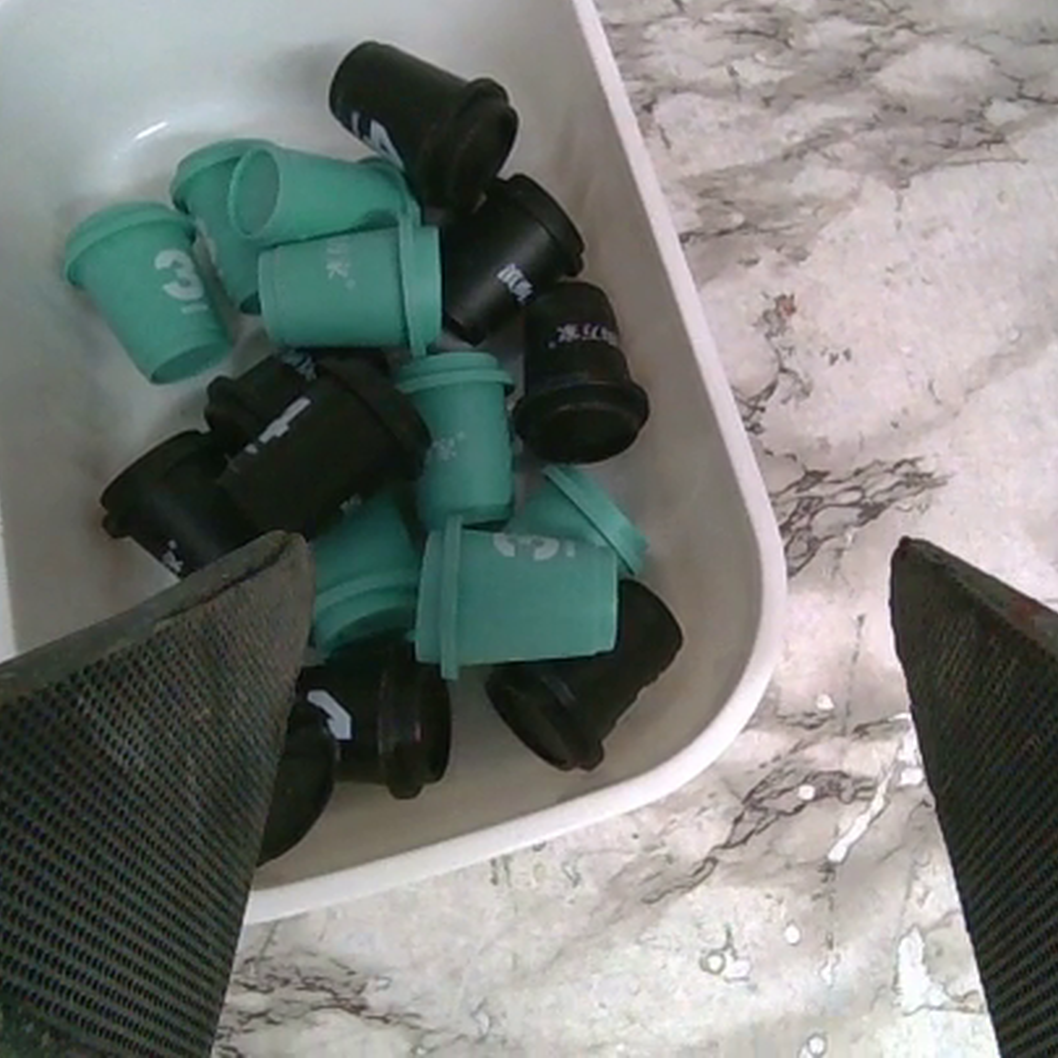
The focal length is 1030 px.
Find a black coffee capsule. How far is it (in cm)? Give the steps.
Location: (583, 411)
Edges: (525, 368), (631, 378)
Size in pixels = sqrt((631 - 525)^2 + (378 - 368)^2) = 106 px
True size ≈ 2.9 cm
Distance = focal length * true size / size in pixels = 1030 * 2.9 / 106 = 28.2 cm
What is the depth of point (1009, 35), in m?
0.360
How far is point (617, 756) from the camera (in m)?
0.235
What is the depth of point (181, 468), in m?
0.246
